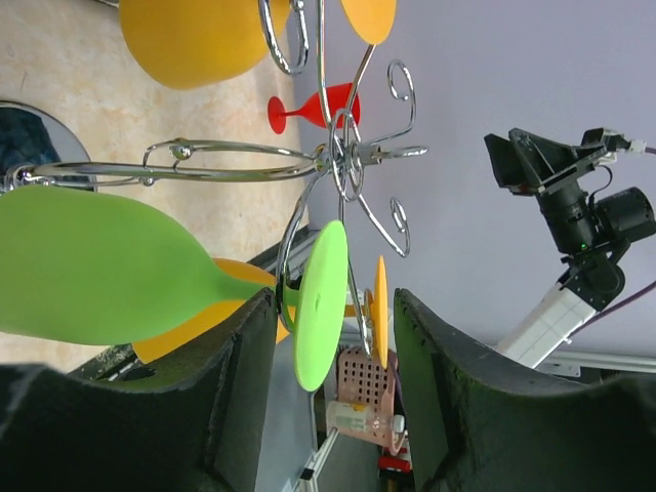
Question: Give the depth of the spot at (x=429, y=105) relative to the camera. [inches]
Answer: 33.6 in

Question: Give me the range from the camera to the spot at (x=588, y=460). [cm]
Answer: 3.9 cm

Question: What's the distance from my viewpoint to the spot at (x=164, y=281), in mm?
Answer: 185 mm

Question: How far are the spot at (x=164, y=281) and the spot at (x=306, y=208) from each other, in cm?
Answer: 78.0 cm

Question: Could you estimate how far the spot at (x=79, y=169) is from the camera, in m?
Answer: 0.283 m

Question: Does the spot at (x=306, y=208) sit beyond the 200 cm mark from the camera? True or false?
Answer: false

